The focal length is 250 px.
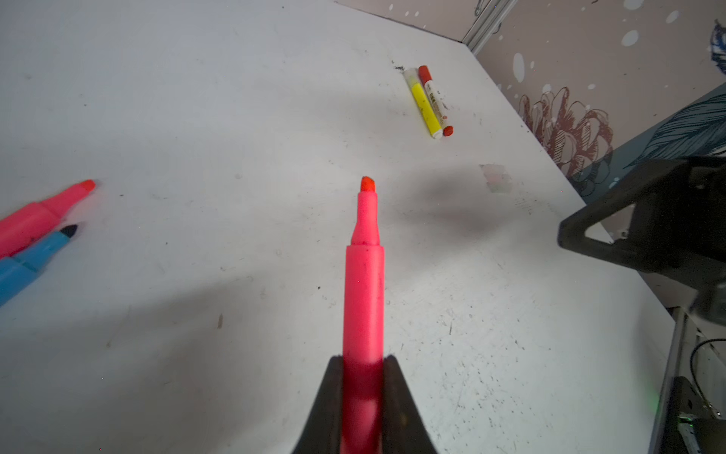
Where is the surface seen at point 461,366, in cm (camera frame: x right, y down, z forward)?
(8.8, 11.8, 22.3)

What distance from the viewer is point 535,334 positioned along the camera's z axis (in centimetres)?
28.2

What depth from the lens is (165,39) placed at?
0.795ft

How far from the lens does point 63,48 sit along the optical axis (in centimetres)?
19.5

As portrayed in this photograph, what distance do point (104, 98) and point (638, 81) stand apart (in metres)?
0.790

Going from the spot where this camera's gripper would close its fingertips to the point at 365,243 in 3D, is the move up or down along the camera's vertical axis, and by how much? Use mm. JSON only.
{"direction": "up", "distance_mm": 43}

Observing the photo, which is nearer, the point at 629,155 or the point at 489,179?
the point at 489,179

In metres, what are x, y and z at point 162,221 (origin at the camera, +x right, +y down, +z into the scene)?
(-0.133, 0.000, 0.171)

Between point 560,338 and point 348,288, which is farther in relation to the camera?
point 560,338

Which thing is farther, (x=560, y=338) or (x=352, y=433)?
(x=560, y=338)

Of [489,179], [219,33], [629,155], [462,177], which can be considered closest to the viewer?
[219,33]

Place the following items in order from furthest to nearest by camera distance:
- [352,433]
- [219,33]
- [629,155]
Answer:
[629,155]
[219,33]
[352,433]

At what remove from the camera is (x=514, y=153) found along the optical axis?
484mm

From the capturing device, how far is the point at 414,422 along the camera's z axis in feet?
0.211

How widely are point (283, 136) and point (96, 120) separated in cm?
13.3

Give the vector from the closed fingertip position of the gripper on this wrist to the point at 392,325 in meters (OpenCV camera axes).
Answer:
(0.026, 0.029, 0.117)

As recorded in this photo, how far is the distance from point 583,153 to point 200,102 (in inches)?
28.58

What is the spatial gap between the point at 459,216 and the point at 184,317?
29.0 centimetres

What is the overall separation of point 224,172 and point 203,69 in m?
0.114

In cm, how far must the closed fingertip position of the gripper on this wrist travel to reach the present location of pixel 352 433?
1.8

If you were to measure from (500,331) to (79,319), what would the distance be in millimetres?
321

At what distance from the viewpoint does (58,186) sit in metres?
0.155

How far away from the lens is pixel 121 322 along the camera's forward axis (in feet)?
0.458

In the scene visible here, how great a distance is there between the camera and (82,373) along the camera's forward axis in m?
0.125

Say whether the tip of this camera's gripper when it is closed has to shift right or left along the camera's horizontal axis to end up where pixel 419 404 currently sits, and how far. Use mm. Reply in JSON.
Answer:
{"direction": "right", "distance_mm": 44}

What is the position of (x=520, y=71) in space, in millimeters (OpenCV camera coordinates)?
(397, -349, 637)

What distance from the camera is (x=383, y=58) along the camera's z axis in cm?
42.5
